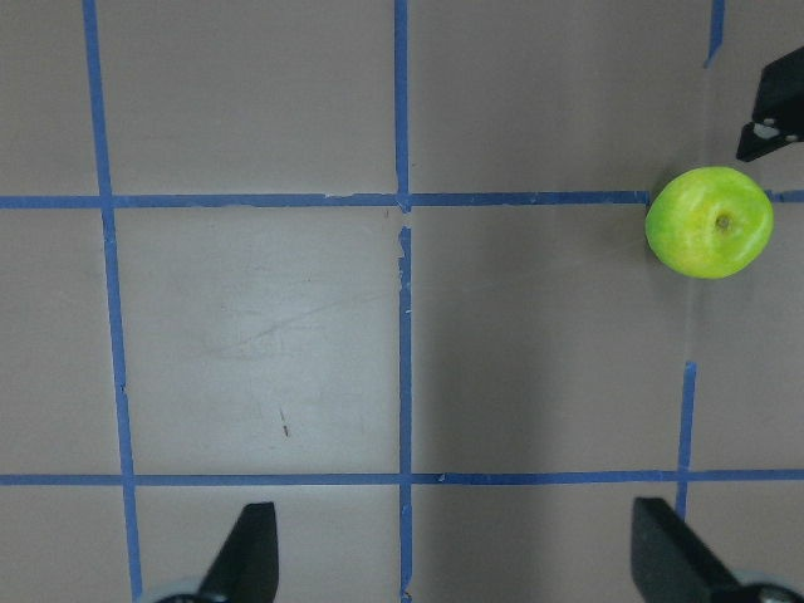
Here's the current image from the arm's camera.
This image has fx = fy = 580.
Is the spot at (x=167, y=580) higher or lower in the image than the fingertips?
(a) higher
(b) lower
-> b
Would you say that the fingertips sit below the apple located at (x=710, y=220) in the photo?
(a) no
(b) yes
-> b
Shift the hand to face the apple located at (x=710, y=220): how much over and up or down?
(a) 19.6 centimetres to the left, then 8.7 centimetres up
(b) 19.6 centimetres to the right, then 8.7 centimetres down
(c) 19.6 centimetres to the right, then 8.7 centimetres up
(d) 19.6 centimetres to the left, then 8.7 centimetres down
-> c
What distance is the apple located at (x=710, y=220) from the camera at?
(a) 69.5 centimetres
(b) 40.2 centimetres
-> b
